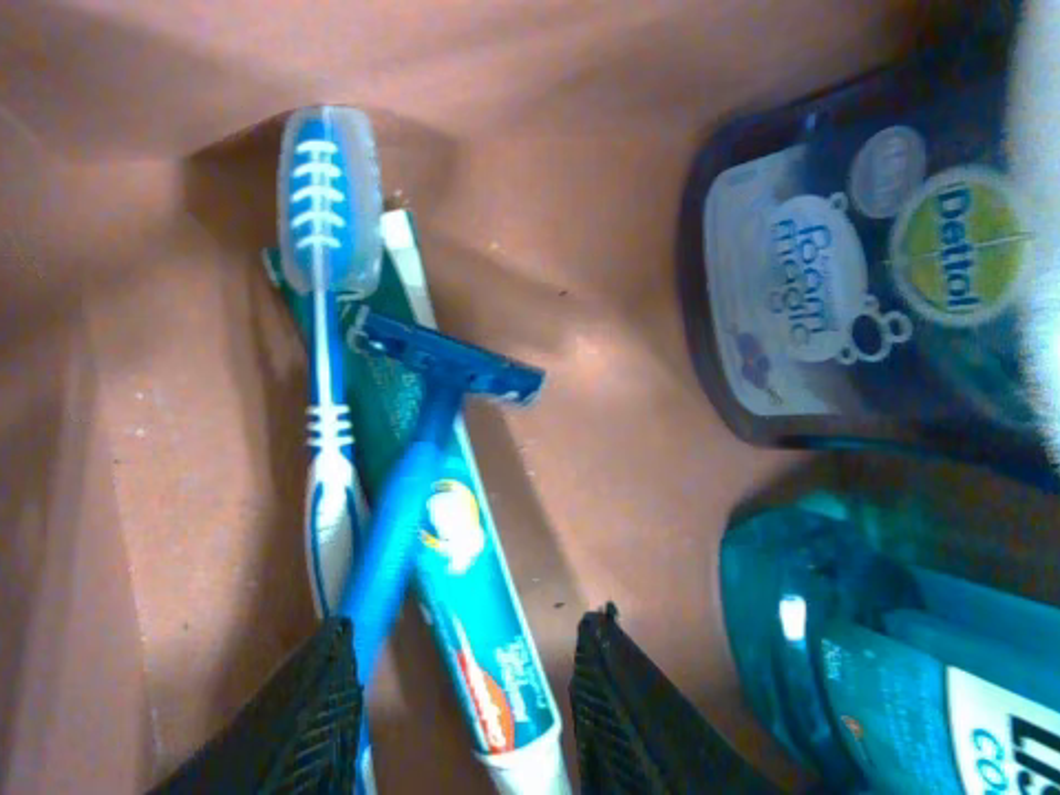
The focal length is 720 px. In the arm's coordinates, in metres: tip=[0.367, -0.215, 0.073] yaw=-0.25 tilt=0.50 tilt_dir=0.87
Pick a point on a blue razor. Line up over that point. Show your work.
Blue razor: pixel (462, 372)
Going straight down, the gripper lands at: (407, 562)
Error right in the image ≈ 0.012 m
Error up in the image ≈ 0.039 m
Image right, in the arm's axes = (cos(yaw), sin(yaw)) = (cos(-0.25), sin(-0.25)) = (0.969, -0.247)
Image up, in the arm's axes = (-sin(yaw), cos(yaw)) = (0.247, 0.969)
Move = error right × image right + error up × image up = 0.012 × (0.969, -0.247) + 0.039 × (0.247, 0.969) = (0.021, 0.035) m
Target = tip + move = (0.367, -0.215) + (0.021, 0.035) = (0.388, -0.180) m
Length of the move = √(0.021² + 0.035²) = 0.041 m
Lined up already (within 0.02 m)? 0.041 ≥ 0.02, so no
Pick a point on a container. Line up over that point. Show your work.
Container: pixel (25, 142)
Going straight down, the gripper lands at: (407, 562)
Error right in the image ≈ -0.070 m
Error up in the image ≈ 0.078 m
Image right, in the arm's axes = (cos(yaw), sin(yaw)) = (cos(-0.25), sin(-0.25)) = (0.969, -0.247)
Image up, in the arm's axes = (-sin(yaw), cos(yaw)) = (0.247, 0.969)
Move = error right × image right + error up × image up = -0.070 × (0.969, -0.247) + 0.078 × (0.247, 0.969) = (-0.049, 0.093) m
Target = tip + move = (0.367, -0.215) + (-0.049, 0.093) = (0.318, -0.122) m
Length of the move = √((-0.049)² + 0.093²) = 0.105 m
Lined up already (within 0.02 m)? 0.105 ≥ 0.02, so no
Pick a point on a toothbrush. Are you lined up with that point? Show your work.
Toothbrush: pixel (330, 179)
Going straight down, the gripper lands at: (407, 562)
Error right in the image ≈ -0.016 m
Error up in the image ≈ 0.075 m
Image right, in the arm's axes = (cos(yaw), sin(yaw)) = (cos(-0.25), sin(-0.25)) = (0.969, -0.247)
Image up, in the arm's axes = (-sin(yaw), cos(yaw)) = (0.247, 0.969)
Move = error right × image right + error up × image up = -0.016 × (0.969, -0.247) + 0.075 × (0.247, 0.969) = (0.003, 0.077) m
Target = tip + move = (0.367, -0.215) + (0.003, 0.077) = (0.370, -0.138) m
Length of the move = √(0.003² + 0.077²) = 0.077 m
Lined up (within 0.02 m)? 0.077 ≥ 0.02, so no
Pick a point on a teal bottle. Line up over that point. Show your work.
Teal bottle: pixel (935, 685)
Going straight down, the gripper lands at: (407, 562)
Error right in the image ≈ 0.090 m
Error up in the image ≈ -0.017 m
Image right, in the arm's axes = (cos(yaw), sin(yaw)) = (cos(-0.25), sin(-0.25)) = (0.969, -0.247)
Image up, in the arm's axes = (-sin(yaw), cos(yaw)) = (0.247, 0.969)
Move = error right × image right + error up × image up = 0.090 × (0.969, -0.247) + (-0.017) × (0.247, 0.969) = (0.083, -0.039) m
Target = tip + move = (0.367, -0.215) + (0.083, -0.039) = (0.450, -0.254) m
Length of the move = √(0.083² + (-0.039)²) = 0.092 m
Lined up already (within 0.02 m)? 0.092 ≥ 0.02, so no
